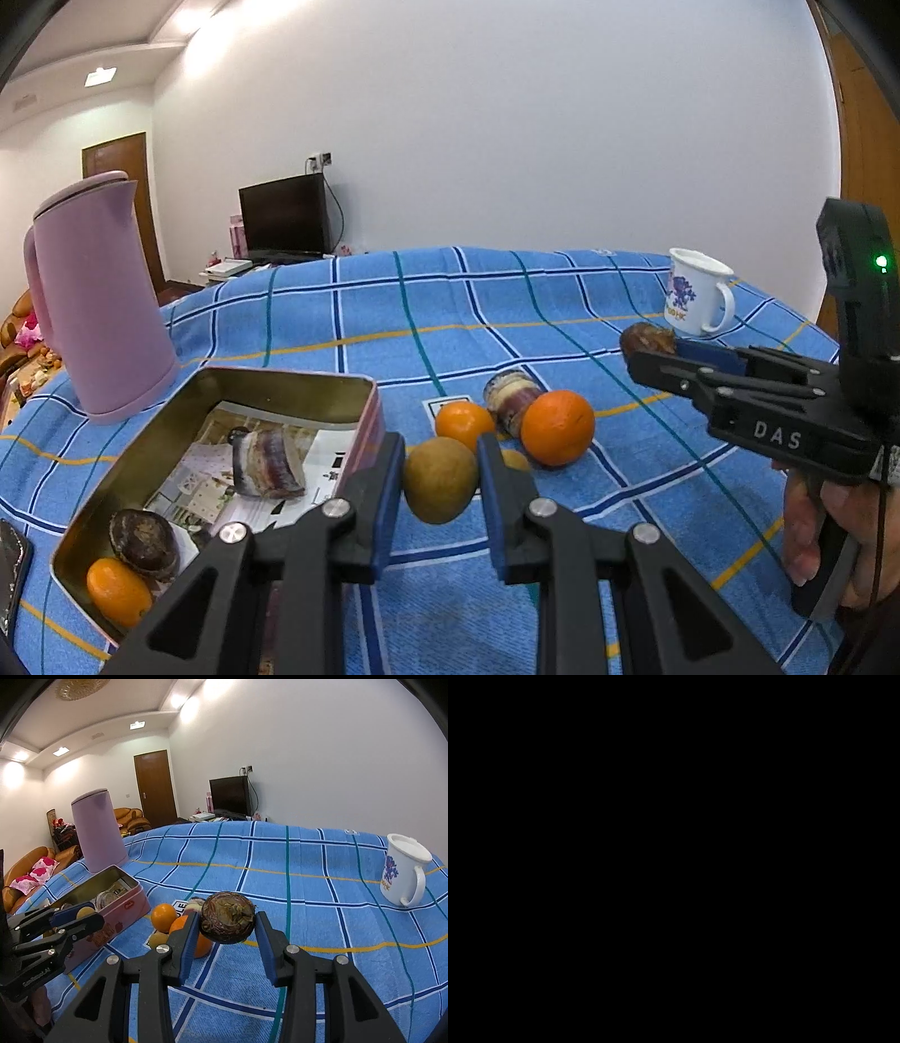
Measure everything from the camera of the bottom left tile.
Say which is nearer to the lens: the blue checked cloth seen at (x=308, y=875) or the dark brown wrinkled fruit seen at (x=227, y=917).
The dark brown wrinkled fruit is in front.
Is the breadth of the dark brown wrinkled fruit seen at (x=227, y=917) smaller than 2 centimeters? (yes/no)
No.
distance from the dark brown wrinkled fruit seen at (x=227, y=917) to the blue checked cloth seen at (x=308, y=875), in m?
Around 0.23 meters, point to point.
